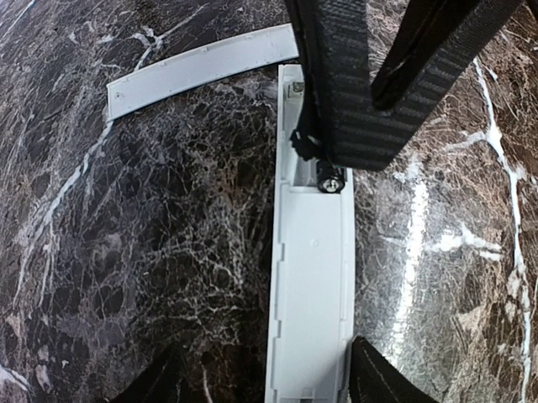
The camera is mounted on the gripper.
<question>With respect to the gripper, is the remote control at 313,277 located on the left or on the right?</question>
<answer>right</answer>
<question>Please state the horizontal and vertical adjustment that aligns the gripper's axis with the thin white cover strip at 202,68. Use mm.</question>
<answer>left: 36 and up: 96</answer>
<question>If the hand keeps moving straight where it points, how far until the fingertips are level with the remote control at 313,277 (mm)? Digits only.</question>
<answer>13</answer>
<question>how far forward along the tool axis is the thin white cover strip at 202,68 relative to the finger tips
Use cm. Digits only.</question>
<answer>10.1</answer>
